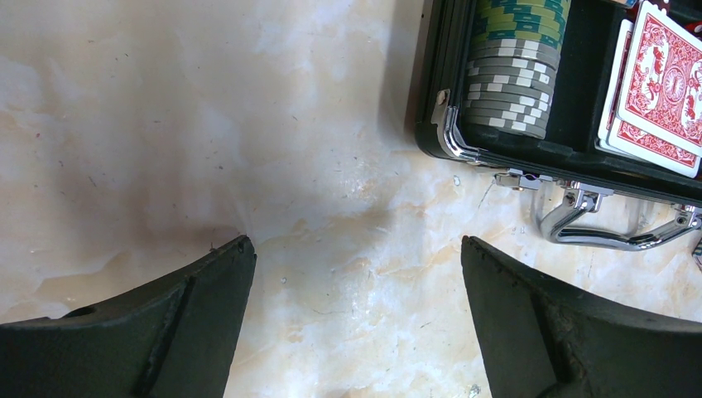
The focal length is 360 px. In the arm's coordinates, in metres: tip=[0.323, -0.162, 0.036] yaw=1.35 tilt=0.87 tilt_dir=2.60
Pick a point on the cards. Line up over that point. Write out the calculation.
Cards: at (666, 82)
Going straight down, the gripper lands at: (340, 236)
Gap right in the picture ≈ 0.182 m
Gap up in the picture ≈ 0.083 m
Picture right, in the arm's axes = (cos(yaw), sin(yaw)) = (cos(1.35), sin(1.35)) = (0.219, 0.976)
Picture up, in the arm's axes = (-sin(yaw), cos(yaw)) = (-0.976, 0.219)
Move = gap right × picture right + gap up × picture up = 0.182 × (0.219, 0.976) + 0.083 × (-0.976, 0.219) = (-0.041, 0.196) m
Target = tip + move = (0.323, -0.162) + (-0.041, 0.196) = (0.282, 0.034) m
Length of the move = √((-0.041)² + 0.196²) = 0.200 m
Lined up already (within 0.02 m)? 0.200 ≥ 0.02, so no
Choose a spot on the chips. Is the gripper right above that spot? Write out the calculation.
Chips: at (510, 82)
Going straight down, the gripper lands at: (340, 236)
Gap right in the picture ≈ 0.057 m
Gap up in the picture ≈ 0.067 m
Picture right, in the arm's axes = (cos(yaw), sin(yaw)) = (cos(1.35), sin(1.35)) = (0.219, 0.976)
Picture up, in the arm's axes = (-sin(yaw), cos(yaw)) = (-0.976, 0.219)
Move = gap right × picture right + gap up × picture up = 0.057 × (0.219, 0.976) + 0.067 × (-0.976, 0.219) = (-0.053, 0.070) m
Target = tip + move = (0.323, -0.162) + (-0.053, 0.070) = (0.270, -0.092) m
Length of the move = √((-0.053)² + 0.070²) = 0.088 m
Lined up (within 0.02 m)? 0.088 ≥ 0.02, so no
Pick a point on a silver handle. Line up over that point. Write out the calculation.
Silver handle: at (611, 239)
Going straight down, the gripper lands at: (340, 236)
Gap right in the picture ≈ 0.184 m
Gap up in the picture ≈ -0.011 m
Picture right, in the arm's axes = (cos(yaw), sin(yaw)) = (cos(1.35), sin(1.35)) = (0.219, 0.976)
Picture up, in the arm's axes = (-sin(yaw), cos(yaw)) = (-0.976, 0.219)
Move = gap right × picture right + gap up × picture up = 0.184 × (0.219, 0.976) + (-0.011) × (-0.976, 0.219) = (0.051, 0.177) m
Target = tip + move = (0.323, -0.162) + (0.051, 0.177) = (0.374, 0.015) m
Length of the move = √(0.051² + 0.177²) = 0.184 m
Lined up already (within 0.02 m)? 0.184 ≥ 0.02, so no
